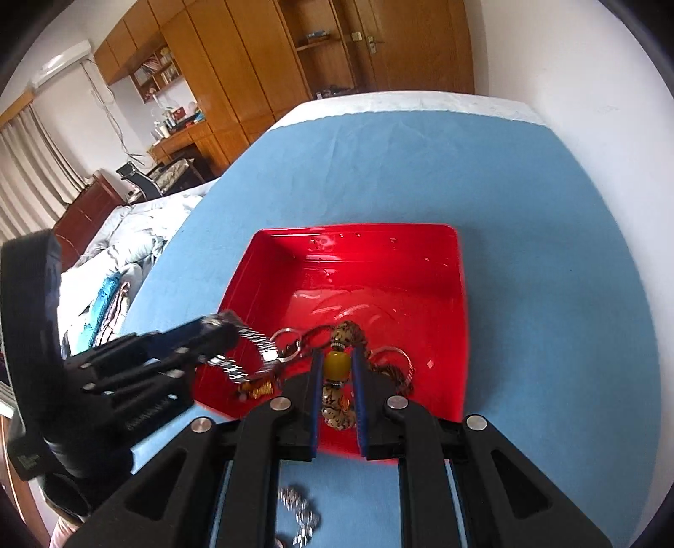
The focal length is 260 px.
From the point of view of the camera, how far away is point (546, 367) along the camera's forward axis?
0.200 meters

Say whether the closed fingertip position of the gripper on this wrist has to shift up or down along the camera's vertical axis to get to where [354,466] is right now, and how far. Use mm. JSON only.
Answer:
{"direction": "down", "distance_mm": 136}

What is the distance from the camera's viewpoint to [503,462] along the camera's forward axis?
0.046m

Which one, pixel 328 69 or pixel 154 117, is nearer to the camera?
pixel 328 69

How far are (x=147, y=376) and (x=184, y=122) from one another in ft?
10.793

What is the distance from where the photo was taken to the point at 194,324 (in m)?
0.170

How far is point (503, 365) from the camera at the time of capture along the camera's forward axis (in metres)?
0.219

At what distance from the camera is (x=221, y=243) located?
0.454 m

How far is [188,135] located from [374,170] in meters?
2.658

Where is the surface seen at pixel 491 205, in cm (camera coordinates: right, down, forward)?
(24.8, -13.1, 34.6)

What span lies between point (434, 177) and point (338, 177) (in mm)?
185

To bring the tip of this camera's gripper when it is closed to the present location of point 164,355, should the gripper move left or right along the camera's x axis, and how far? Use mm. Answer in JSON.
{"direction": "left", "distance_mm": 123}

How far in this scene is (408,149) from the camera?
19.18 inches

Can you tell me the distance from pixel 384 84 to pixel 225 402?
2.622 metres

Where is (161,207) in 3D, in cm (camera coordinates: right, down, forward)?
(-125.6, -57.2, 148.4)

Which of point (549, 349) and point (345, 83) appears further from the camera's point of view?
point (345, 83)

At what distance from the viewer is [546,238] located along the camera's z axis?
0.941 feet

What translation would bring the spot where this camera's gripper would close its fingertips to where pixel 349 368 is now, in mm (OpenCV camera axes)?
(5, 2, -12)

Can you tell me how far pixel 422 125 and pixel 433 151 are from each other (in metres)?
0.161

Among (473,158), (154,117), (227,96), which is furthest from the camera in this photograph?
(154,117)

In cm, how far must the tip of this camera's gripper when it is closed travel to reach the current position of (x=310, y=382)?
4.0

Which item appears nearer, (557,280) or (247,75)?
(557,280)

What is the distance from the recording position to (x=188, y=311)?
375mm

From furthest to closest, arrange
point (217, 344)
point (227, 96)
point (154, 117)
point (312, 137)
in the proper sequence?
point (154, 117)
point (227, 96)
point (312, 137)
point (217, 344)

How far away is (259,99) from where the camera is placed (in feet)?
5.505

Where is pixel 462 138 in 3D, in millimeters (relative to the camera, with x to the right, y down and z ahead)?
(298, -352, 486)

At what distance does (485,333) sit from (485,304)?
0.119 feet
